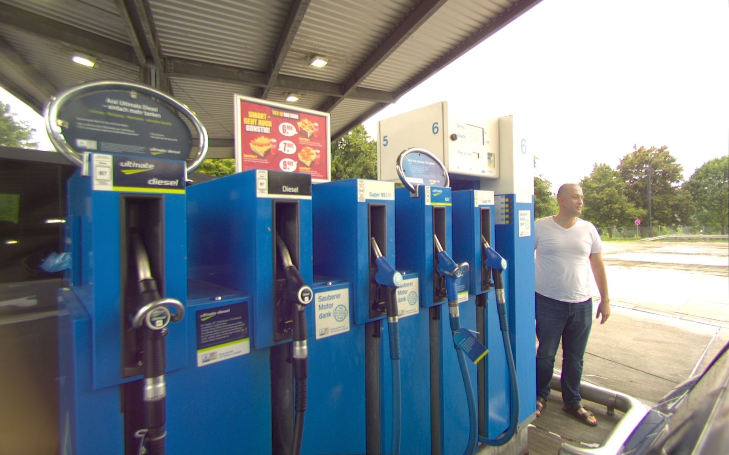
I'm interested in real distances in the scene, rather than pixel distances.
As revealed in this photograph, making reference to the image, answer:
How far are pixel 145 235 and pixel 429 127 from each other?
4.77 ft

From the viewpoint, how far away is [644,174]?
4834cm

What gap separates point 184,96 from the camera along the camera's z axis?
105 cm

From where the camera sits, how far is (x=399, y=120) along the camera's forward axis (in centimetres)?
220

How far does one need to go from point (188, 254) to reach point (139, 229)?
1011 mm

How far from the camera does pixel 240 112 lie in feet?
4.71

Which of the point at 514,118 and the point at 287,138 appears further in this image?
the point at 514,118

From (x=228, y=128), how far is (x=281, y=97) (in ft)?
0.99

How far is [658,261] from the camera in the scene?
1584 cm

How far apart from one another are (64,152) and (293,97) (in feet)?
4.57

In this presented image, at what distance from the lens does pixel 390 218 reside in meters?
1.80

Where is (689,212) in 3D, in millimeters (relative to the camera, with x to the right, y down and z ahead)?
(45427, -1362, 51959)

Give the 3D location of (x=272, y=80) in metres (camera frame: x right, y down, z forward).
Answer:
(-0.34, -0.54, 1.48)

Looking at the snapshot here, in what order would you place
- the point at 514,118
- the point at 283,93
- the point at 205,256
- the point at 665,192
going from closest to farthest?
the point at 283,93, the point at 514,118, the point at 205,256, the point at 665,192

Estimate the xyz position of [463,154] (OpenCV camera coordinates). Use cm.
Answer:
(49, -31, 178)

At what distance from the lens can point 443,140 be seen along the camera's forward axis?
6.13 feet

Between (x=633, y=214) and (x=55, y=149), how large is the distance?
5778cm

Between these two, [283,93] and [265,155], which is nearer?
[265,155]

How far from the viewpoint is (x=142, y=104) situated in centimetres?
102

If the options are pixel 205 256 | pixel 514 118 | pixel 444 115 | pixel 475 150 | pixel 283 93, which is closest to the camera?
pixel 283 93

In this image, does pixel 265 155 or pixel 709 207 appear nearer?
pixel 265 155

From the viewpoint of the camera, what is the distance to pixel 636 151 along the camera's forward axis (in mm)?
50378

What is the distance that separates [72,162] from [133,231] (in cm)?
90
